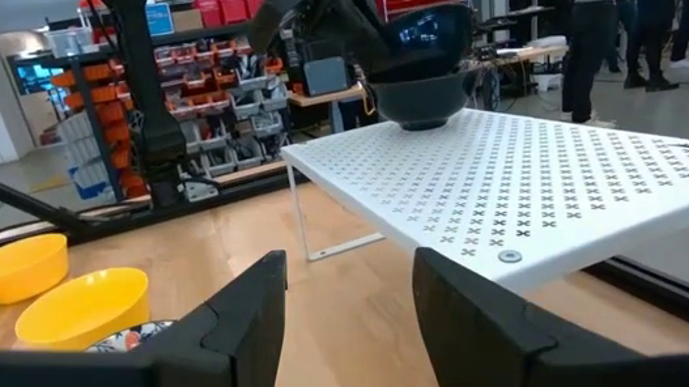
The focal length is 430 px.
Which one is more distant from the lens: the table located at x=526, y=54 or the bowl? Tell me briefly.
Answer:
The table.
Estimate the physical length of the bowl from the picture. Tell me briefly.
Answer:
Roughly 8 cm at its longest.
